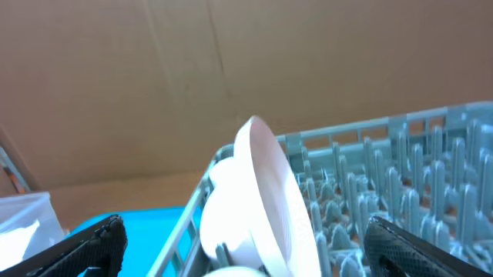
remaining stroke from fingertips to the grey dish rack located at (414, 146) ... 246 mm
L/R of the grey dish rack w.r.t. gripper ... right
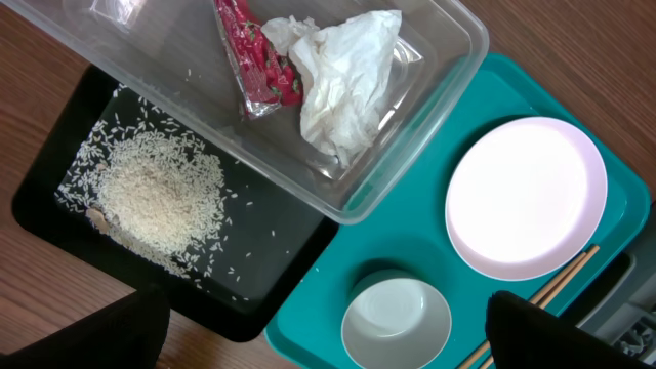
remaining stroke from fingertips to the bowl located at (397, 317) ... 224 mm
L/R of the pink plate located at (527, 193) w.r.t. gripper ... right
